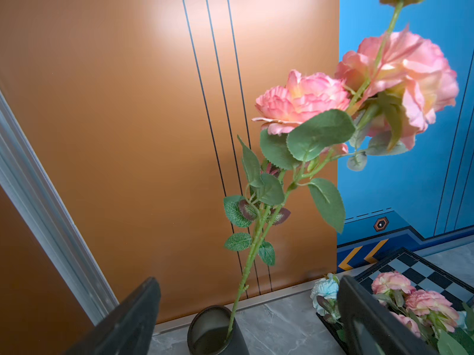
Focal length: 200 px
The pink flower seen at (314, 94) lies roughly 11.1 centimeters from the fingertips.
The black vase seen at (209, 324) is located 26.4 centimeters from the end effector's fingertips.
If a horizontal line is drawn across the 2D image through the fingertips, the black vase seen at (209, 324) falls below it.
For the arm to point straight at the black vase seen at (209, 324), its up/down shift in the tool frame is 23.3 centimeters down.
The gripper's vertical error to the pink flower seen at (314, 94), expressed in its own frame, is 7.3 centimeters up.
